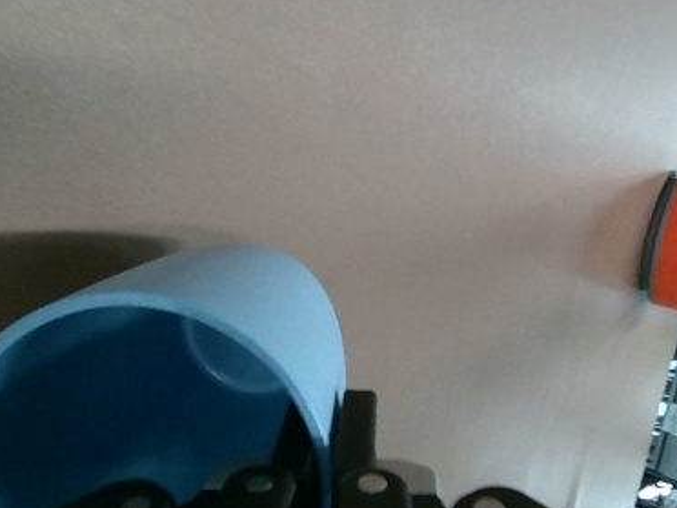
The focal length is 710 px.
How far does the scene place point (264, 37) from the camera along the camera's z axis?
0.796 ft

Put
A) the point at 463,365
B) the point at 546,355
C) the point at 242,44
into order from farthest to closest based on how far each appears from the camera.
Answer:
1. the point at 546,355
2. the point at 463,365
3. the point at 242,44

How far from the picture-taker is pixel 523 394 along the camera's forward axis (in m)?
0.602

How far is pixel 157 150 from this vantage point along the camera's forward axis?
0.220 metres

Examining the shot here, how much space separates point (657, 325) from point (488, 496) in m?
1.110

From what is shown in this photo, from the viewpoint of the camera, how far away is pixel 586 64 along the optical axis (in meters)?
0.524

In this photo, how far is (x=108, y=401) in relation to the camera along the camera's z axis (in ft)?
0.640

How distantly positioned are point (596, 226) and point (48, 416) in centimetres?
58.1

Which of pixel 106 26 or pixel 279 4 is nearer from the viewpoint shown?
pixel 106 26

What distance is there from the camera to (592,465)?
937 mm

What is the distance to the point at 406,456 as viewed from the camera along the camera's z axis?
0.438 m

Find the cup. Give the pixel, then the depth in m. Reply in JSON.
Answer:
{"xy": [153, 375], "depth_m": 0.215}

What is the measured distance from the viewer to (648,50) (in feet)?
2.154

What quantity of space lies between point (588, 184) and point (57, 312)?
1.804 feet

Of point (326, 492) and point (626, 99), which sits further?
point (626, 99)

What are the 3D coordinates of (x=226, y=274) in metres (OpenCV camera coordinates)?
(-0.026, 0.004, 0.165)

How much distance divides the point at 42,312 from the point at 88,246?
0.077 m

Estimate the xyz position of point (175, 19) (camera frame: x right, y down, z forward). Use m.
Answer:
(-0.049, -0.071, 0.211)
